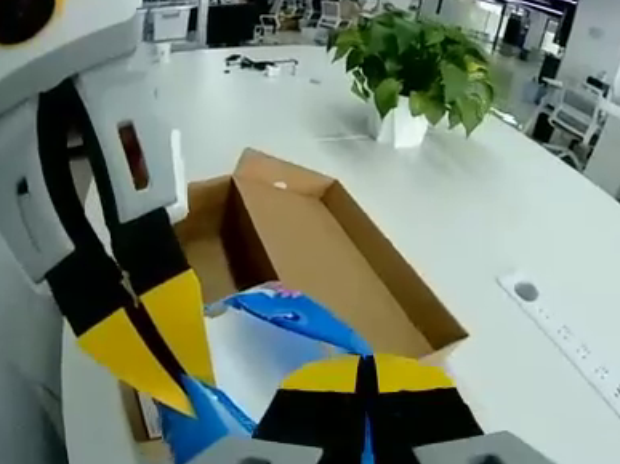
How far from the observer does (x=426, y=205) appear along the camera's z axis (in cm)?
55.4

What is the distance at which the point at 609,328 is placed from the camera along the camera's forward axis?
33.7 centimetres

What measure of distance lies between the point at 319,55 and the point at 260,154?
1.278 m

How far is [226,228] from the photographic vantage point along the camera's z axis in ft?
1.485

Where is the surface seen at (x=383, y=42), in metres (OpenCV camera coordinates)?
(0.123, -0.343, 0.529)

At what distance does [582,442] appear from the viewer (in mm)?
223

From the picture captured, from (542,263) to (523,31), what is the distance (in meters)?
6.010

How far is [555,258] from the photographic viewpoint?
0.458m

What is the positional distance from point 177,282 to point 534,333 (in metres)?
0.422

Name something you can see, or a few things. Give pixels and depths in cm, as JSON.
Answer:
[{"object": "socket strip", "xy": [572, 338], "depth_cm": 33.5}, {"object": "bag", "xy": [274, 309], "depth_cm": 13.9}, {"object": "potted plant", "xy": [415, 69], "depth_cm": 55.4}, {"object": "cardboard box", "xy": [335, 248], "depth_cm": 41.2}, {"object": "white table", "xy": [559, 229], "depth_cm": 52.2}]

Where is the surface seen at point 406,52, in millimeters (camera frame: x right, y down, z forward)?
(168, -332, 539)

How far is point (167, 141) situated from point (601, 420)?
0.478m

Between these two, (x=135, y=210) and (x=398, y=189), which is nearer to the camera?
(x=135, y=210)

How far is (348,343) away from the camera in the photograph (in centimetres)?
13.1

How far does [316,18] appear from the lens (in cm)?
533.7

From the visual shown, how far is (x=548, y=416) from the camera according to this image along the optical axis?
0.259 m

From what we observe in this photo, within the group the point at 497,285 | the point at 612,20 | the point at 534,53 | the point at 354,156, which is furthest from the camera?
the point at 534,53

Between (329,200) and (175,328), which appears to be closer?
(175,328)
